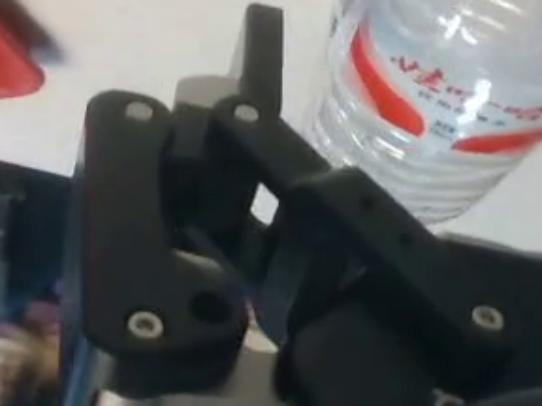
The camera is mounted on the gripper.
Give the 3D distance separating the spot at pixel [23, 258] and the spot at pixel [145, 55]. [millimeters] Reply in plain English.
In the real scene, the spot at pixel [23, 258] and the spot at pixel [145, 55] are separated by 1815 millimeters, point to point.

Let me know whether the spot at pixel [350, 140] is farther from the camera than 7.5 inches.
Yes.

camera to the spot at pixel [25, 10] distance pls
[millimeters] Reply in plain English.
The spot at pixel [25, 10] sits 468 millimeters from the camera.

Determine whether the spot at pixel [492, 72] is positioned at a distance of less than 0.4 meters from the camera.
Yes.

